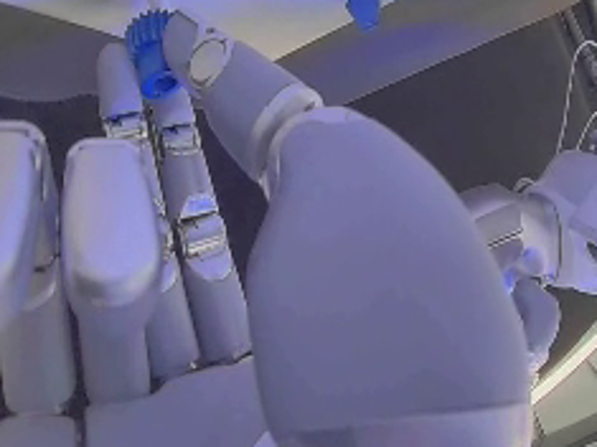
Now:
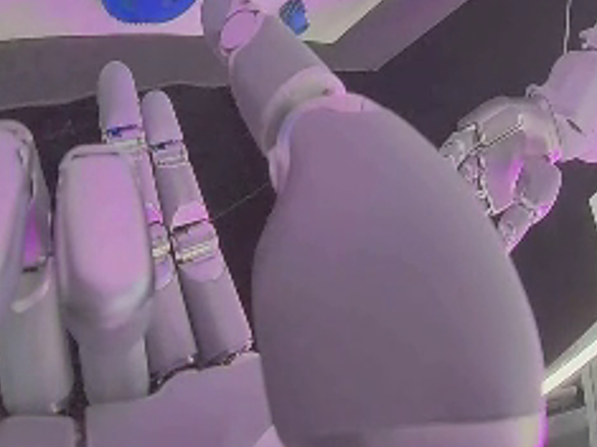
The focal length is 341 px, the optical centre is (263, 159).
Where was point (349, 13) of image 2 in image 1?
[270, 39]
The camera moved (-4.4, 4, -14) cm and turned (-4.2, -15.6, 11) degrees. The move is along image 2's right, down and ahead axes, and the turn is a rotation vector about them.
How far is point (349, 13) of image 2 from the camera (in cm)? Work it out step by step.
In image 1: (270, 39)
Lens distortion: too large to triangulate
Depth by eye ≈ 36.9 cm
